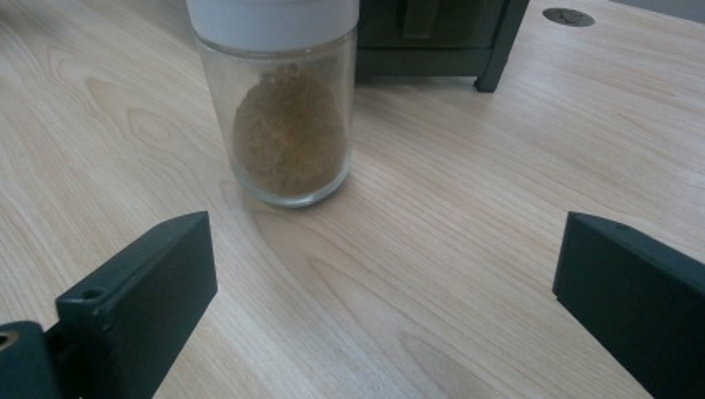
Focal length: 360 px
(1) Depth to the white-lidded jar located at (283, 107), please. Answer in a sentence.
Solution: The white-lidded jar located at (283, 107) sits 5.5 in from the camera.
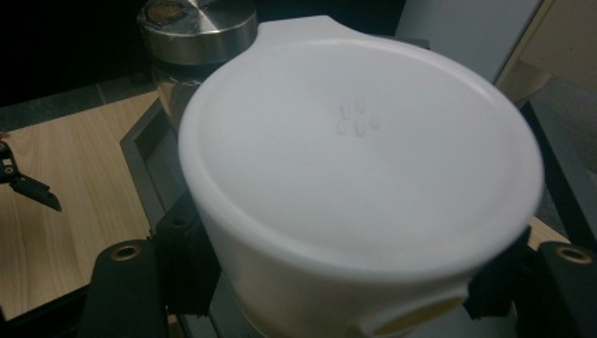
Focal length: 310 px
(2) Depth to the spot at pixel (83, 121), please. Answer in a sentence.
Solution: The spot at pixel (83, 121) sits 17.3 in from the camera.
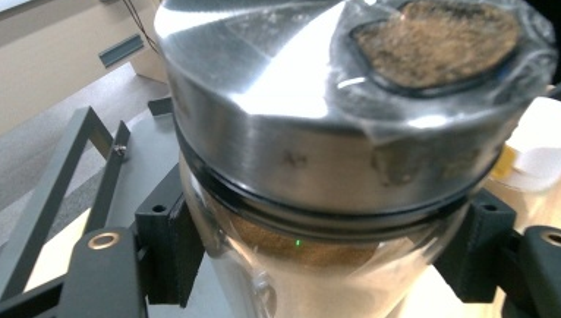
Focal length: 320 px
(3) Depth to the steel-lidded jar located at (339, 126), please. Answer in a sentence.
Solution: The steel-lidded jar located at (339, 126) sits 1.6 in from the camera.
